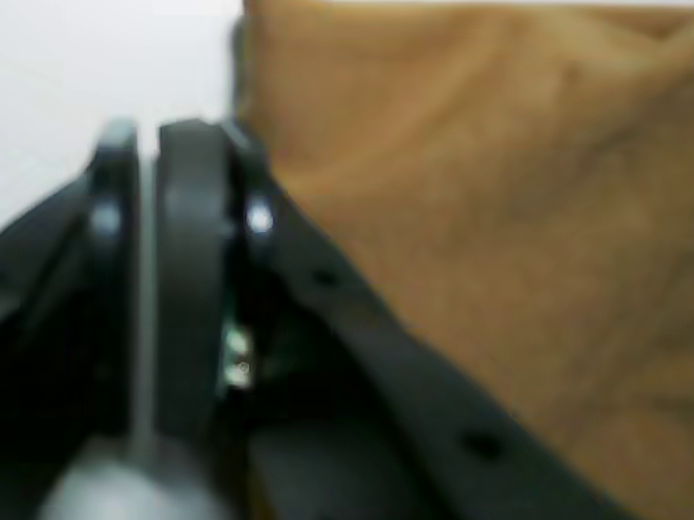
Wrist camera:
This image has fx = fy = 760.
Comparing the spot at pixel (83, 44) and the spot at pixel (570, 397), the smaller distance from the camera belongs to the spot at pixel (83, 44).
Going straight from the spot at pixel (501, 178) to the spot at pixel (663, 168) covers 32 millimetres.
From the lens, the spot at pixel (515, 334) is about 134 millimetres away.
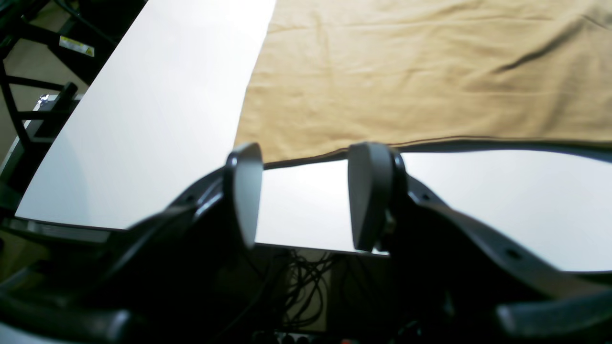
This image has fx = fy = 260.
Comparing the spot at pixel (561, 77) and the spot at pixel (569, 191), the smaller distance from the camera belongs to the spot at pixel (569, 191).
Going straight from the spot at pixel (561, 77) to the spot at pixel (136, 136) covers 452 millimetres.
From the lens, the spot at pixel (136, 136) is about 288 millimetres away.
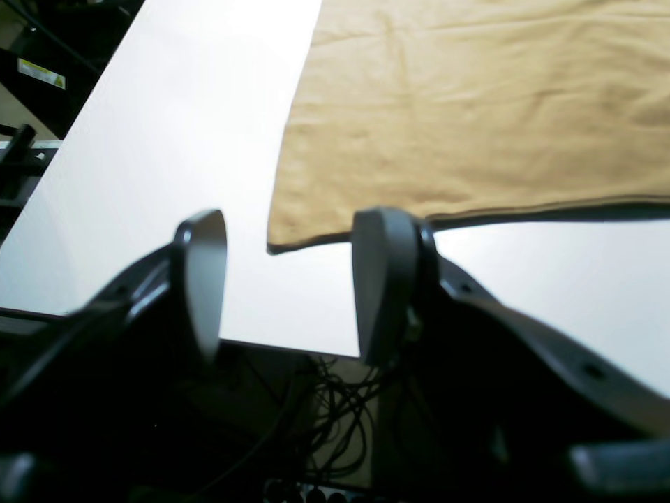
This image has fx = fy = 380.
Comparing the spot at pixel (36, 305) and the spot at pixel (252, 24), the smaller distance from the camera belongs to the spot at pixel (36, 305).
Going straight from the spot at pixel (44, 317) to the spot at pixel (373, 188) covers 248 millimetres.
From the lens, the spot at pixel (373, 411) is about 818 millimetres away.
